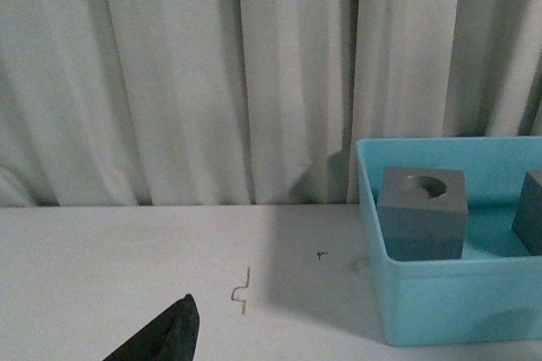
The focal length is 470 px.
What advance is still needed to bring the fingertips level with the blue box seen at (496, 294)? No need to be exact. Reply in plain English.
9 inches or so.
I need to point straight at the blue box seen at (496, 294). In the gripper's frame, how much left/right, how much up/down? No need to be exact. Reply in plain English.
The in-plane displacement from the gripper axis to the blue box seen at (496, 294) amounts to 5 inches to the right and 7 inches down.
